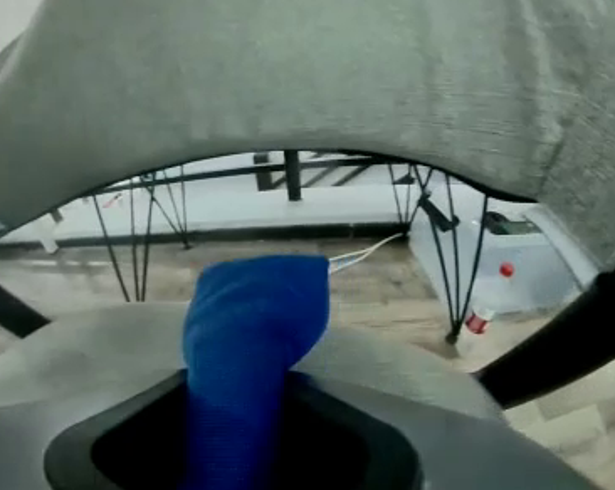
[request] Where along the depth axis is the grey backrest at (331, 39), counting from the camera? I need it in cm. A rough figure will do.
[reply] 15cm
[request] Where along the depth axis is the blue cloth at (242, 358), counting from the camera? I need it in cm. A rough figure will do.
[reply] 8cm
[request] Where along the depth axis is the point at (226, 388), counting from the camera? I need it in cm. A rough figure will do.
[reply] 8cm
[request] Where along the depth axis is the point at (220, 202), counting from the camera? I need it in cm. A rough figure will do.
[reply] 108cm
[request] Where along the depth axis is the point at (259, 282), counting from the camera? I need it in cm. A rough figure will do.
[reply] 11cm
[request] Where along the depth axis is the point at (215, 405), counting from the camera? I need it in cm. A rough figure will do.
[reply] 7cm
